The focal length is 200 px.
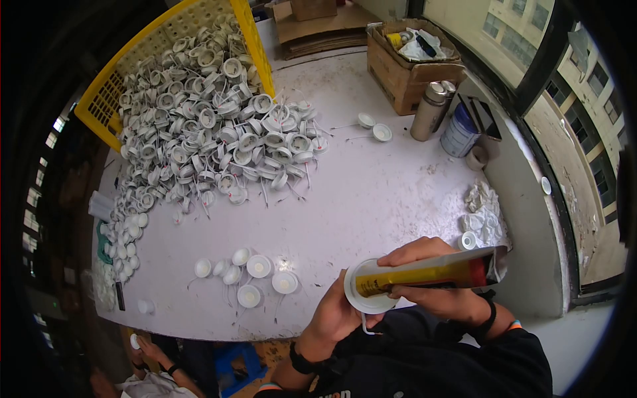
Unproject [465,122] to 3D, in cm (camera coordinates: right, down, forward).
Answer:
(46.0, -23.5, 50.7)

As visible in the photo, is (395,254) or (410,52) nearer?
(395,254)

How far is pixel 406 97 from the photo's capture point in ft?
2.169

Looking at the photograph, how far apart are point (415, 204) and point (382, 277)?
53.0 centimetres

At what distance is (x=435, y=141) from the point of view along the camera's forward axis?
697mm

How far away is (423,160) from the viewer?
0.675m

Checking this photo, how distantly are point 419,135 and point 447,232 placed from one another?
1.195ft

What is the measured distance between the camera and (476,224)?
53.9 cm

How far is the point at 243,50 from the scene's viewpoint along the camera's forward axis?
0.602 m

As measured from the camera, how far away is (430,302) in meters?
0.151

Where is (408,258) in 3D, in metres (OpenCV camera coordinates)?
(0.072, 0.054, 0.157)

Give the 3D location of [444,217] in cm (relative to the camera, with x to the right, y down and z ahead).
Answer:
(40.8, 7.4, 59.7)

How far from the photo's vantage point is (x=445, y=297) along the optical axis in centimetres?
15.0

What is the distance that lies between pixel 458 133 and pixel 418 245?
625 millimetres

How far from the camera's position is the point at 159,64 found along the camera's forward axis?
539 mm

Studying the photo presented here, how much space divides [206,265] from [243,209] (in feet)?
0.792

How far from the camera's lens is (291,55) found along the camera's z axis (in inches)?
38.71

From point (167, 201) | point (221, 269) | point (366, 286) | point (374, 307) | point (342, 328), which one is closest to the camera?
point (366, 286)

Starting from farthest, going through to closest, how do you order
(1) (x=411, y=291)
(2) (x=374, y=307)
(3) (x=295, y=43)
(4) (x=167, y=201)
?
(3) (x=295, y=43)
(4) (x=167, y=201)
(2) (x=374, y=307)
(1) (x=411, y=291)

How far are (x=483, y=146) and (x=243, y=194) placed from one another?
93.4 centimetres

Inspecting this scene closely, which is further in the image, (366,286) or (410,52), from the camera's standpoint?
(410,52)

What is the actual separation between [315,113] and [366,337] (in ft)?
2.524
